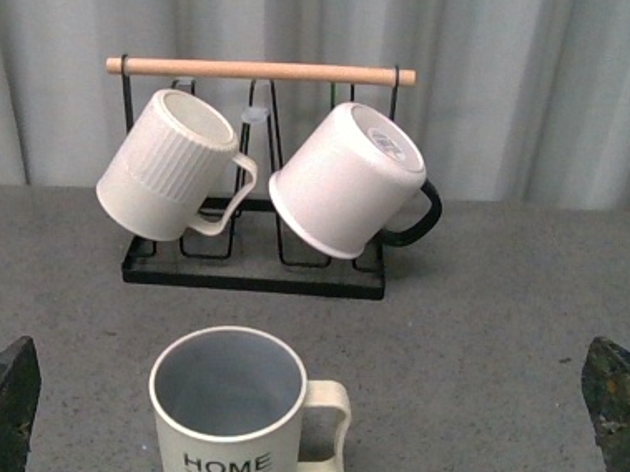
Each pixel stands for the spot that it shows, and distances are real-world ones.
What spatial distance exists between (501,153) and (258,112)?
0.300 m

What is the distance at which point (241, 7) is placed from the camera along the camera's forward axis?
1.991 ft

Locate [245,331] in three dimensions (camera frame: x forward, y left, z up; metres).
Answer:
(0.384, 0.041, -0.055)

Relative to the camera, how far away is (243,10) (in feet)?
1.995

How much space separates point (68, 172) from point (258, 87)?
0.260 metres

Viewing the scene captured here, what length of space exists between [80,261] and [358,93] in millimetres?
287

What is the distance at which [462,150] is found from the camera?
2.343ft

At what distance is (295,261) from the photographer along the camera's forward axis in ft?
1.935

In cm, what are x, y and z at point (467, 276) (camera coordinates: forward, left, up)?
(60.3, -13.3, -3.5)

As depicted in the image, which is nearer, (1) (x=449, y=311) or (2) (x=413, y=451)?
(2) (x=413, y=451)

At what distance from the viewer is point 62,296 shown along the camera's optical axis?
53.9cm

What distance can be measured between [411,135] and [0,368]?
659 mm

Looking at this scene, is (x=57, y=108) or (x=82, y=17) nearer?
(x=82, y=17)

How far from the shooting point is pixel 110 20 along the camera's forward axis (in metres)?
0.589

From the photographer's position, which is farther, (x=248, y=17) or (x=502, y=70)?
(x=502, y=70)

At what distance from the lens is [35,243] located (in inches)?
23.67

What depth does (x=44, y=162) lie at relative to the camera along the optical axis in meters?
0.692

